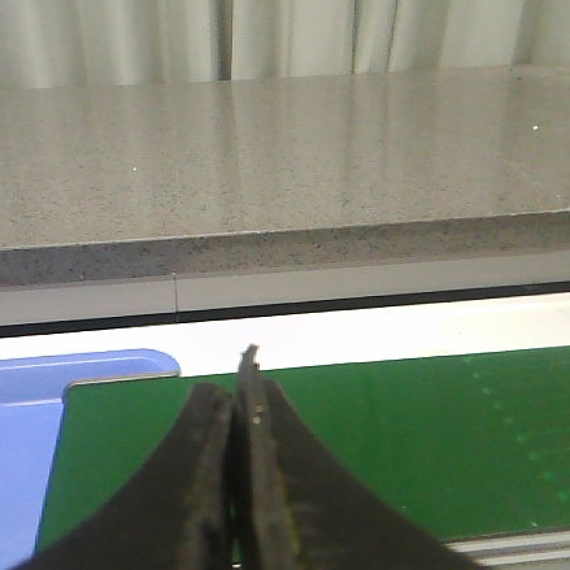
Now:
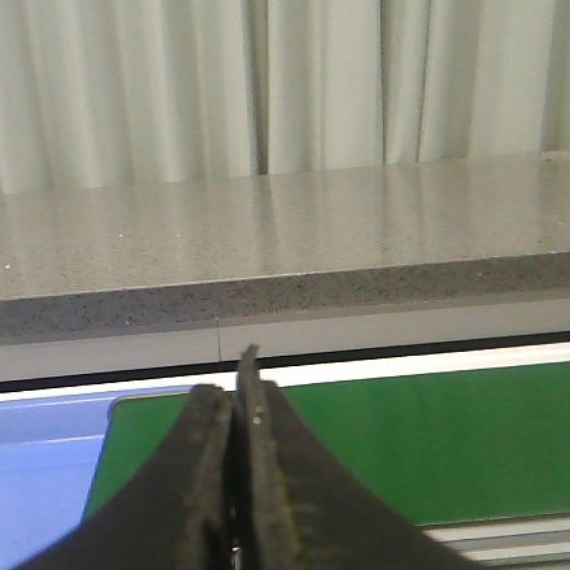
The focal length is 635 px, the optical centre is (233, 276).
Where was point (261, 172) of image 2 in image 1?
[223, 76]
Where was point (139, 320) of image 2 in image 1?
[93, 274]
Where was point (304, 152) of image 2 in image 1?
[269, 57]
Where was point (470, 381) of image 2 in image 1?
[419, 371]
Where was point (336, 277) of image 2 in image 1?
[296, 235]
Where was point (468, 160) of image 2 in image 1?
[438, 72]
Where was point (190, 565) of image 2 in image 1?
on the gripper
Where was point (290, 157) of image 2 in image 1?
[254, 62]
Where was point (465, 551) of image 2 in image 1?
hidden
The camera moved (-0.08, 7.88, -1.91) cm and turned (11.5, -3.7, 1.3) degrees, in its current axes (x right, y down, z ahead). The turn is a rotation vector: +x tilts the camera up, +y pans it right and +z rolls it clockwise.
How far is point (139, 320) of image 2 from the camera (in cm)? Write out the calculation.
In image 1: (93, 274)
Lens distortion: small
Corrected for the turn = (93, 274) rotated by (-11.5, 3.7, -1.3) degrees = (135, 405)
Shift in y = 405 - 320 = 85 px
Pixels from centre = 405 - 276 = 129 px
Depth = (focal length · move down - pixels from centre · move ahead) / shift = (635 · 7.88 - 129 · (-1.91)) / 85 = (5003.8 - (-246.39)) / 85 = 5250.19 / 85 = 61.8 cm
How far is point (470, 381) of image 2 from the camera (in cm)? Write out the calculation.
In image 1: (419, 371)
Lens distortion: small
Corrected for the turn = (419, 371) rotated by (-11.5, 3.7, -1.3) degrees = (480, 506)
Shift in y = 506 - 381 = 125 px
Pixels from centre = 506 - 276 = 230 px
Depth = (focal length · move down - pixels from centre · move ahead) / shift = (635 · 7.88 - 230 · (-1.91)) / 125 = (5003.8 - (-439.3)) / 125 = 5443.1 / 125 = 43.5 cm
